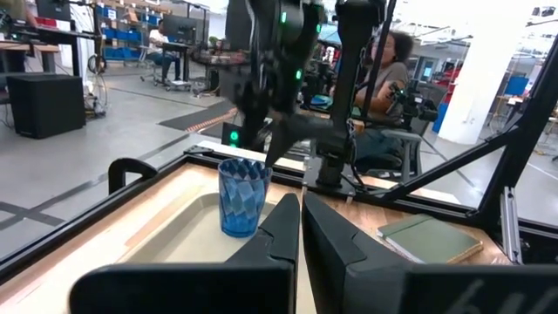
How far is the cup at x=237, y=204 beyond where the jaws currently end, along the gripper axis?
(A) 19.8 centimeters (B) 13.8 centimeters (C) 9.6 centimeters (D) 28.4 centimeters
(D) 28.4 centimeters
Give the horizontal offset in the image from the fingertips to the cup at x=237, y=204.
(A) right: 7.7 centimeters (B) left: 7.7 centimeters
(B) left: 7.7 centimeters
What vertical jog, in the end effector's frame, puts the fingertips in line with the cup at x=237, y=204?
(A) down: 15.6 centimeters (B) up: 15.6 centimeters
(A) down: 15.6 centimeters
